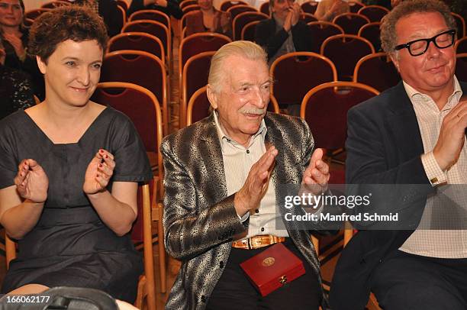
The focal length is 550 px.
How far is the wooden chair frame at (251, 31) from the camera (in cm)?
623.0
